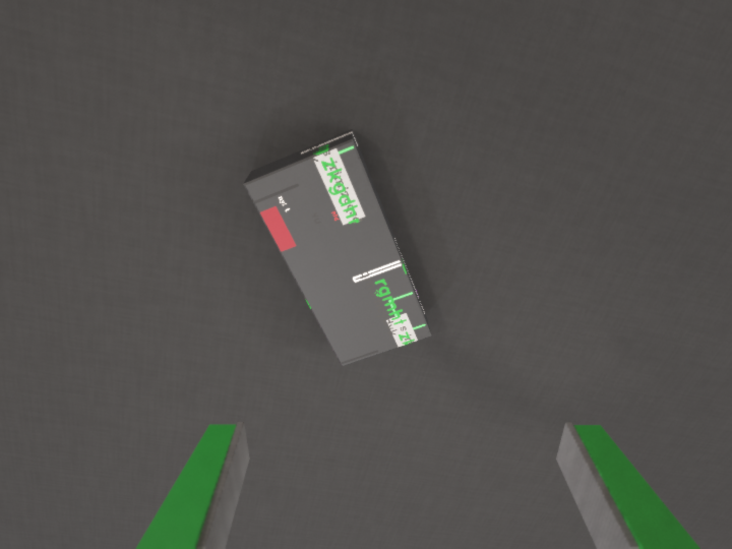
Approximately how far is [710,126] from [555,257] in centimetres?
8.5

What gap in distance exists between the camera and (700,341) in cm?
26.4

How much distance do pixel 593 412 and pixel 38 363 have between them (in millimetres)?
319

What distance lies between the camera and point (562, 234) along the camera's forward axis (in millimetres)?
229

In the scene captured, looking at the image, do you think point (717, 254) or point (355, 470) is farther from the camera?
point (355, 470)

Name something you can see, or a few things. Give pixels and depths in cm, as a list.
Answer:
- box (340,247): 20.6 cm

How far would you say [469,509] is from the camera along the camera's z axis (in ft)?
1.072

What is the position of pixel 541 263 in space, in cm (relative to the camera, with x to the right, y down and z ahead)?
(8.8, -0.5, 23.7)

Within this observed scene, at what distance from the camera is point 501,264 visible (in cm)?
23.6

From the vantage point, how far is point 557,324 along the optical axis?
255 millimetres

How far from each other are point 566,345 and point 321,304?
5.55 inches

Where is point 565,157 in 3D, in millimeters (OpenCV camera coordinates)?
(90, -53, 211)

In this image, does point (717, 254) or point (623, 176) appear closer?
point (623, 176)

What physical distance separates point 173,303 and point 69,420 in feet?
0.354

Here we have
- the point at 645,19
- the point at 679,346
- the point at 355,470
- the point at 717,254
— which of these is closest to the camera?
the point at 645,19

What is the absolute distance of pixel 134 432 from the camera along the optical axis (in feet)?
0.920

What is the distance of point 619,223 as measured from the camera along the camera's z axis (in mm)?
228

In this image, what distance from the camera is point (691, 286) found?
0.808ft
